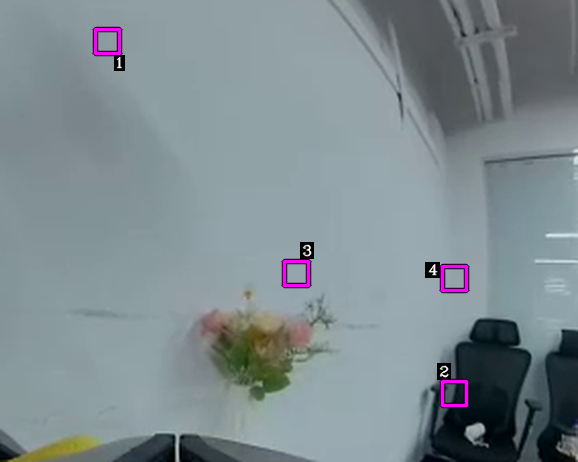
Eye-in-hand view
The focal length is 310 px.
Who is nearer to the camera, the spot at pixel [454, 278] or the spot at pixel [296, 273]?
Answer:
The spot at pixel [296, 273]
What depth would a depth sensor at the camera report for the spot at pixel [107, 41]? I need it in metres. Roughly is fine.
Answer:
0.4 meters
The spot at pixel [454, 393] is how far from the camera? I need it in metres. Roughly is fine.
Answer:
1.9 meters
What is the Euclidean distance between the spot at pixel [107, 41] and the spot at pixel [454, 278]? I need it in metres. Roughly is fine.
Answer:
2.5 meters
